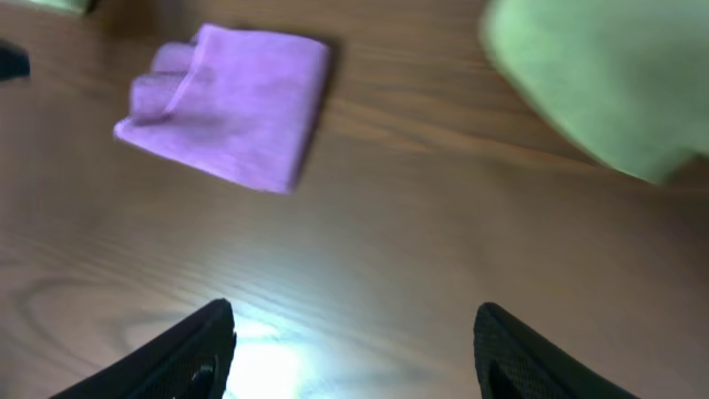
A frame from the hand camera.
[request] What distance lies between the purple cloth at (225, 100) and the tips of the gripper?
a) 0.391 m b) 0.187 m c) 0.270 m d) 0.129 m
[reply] c) 0.270 m
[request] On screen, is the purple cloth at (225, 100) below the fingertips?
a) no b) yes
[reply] a) no
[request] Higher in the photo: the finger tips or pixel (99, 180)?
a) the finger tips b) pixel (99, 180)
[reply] b) pixel (99, 180)
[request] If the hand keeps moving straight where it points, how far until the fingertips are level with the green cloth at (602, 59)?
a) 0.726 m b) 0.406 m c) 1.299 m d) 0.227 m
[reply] d) 0.227 m
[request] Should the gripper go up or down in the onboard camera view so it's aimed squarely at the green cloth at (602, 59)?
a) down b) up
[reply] b) up
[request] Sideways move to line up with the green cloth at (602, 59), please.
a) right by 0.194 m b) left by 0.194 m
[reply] a) right by 0.194 m
